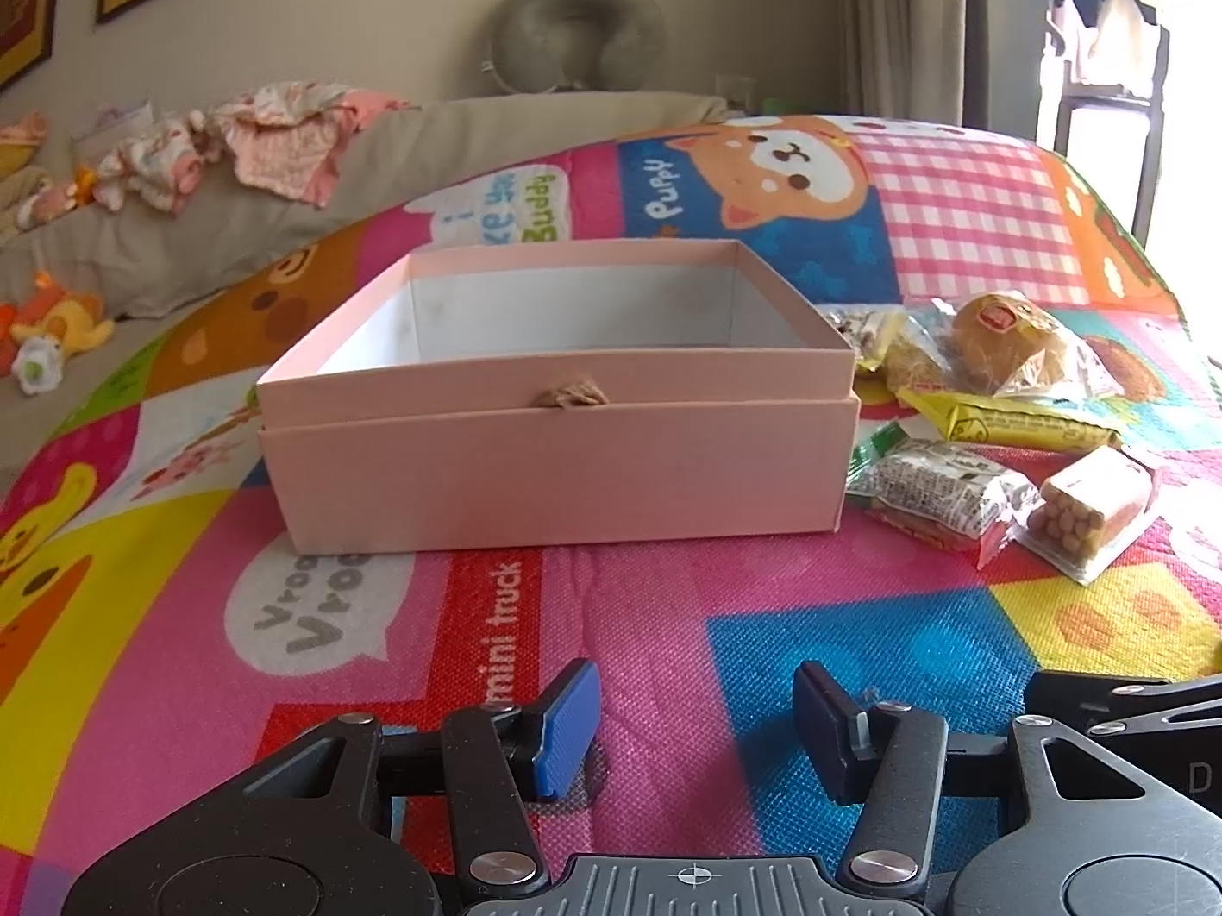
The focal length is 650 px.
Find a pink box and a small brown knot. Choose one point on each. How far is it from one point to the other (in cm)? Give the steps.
Pink box: pixel (410, 431), depth ≈ 18.5 cm
Small brown knot: pixel (582, 392), depth ≈ 18.5 cm
Difference in the image plane ≈ 5.6 cm
Depth difference = 18.5 - 18.5 = 0.0 cm
Distance = √(difference in the image plane² + depth difference²) = √(5.6² + 0.0²) = 5.6 cm
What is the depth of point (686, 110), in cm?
93.6
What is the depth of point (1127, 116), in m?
1.94
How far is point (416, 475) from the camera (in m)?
0.19
